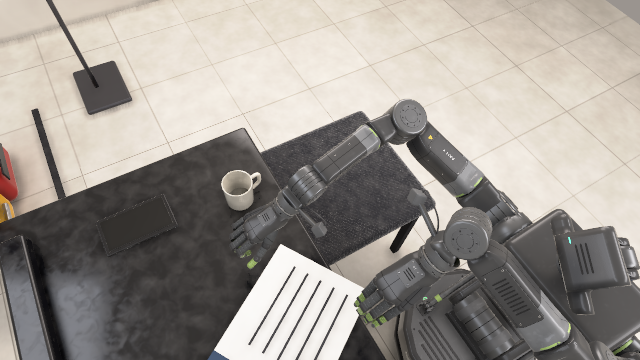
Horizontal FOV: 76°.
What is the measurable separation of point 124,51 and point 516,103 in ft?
8.20

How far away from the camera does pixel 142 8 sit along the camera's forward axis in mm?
2830

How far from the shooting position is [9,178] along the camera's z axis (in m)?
1.94

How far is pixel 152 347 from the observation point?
101.0 cm

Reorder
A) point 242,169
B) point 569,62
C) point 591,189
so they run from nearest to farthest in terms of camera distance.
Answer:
1. point 242,169
2. point 591,189
3. point 569,62

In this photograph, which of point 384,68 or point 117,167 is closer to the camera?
point 117,167

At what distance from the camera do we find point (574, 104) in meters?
2.63

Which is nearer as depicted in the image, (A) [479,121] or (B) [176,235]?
(B) [176,235]

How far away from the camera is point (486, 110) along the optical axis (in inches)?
100.35

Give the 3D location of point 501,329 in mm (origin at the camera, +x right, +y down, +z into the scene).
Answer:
(663, 546, 1503)

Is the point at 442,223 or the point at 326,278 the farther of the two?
the point at 442,223

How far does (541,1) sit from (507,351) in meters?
2.82

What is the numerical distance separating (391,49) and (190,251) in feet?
7.00

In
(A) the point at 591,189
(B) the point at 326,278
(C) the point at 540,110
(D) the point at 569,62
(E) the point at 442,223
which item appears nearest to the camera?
(B) the point at 326,278

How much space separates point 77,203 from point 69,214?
38mm

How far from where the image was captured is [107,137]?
7.411 feet

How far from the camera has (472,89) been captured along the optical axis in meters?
2.63

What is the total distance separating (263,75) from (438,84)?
1.12 m

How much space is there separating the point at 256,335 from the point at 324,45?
85.14 inches

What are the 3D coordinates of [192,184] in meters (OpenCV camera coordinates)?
(-0.388, 0.014, 1.254)

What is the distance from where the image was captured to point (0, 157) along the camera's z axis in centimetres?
195.2

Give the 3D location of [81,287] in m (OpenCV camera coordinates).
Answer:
(-0.622, 0.280, 1.074)

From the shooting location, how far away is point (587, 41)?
116.64 inches
